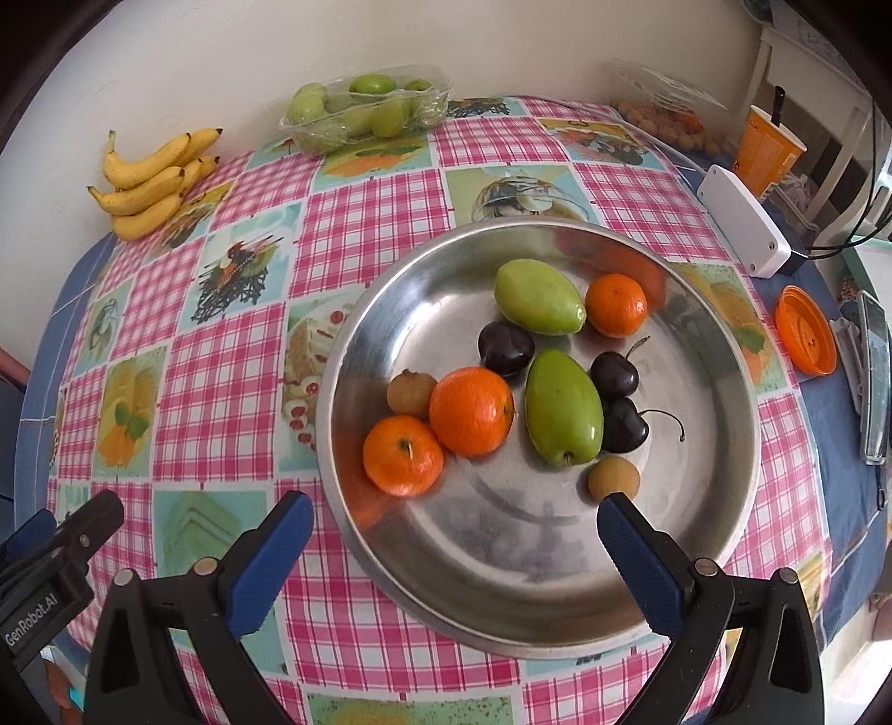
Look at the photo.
In this shot, the vertical image direction of the steel bowl at (500, 560) with respect to the dark cherry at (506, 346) is down.
For the dark cherry at (506, 346) to end up where the green mango at (562, 404) is, the camera-frame move is 2 centimetres right, 3 centimetres down and 3 centimetres back.
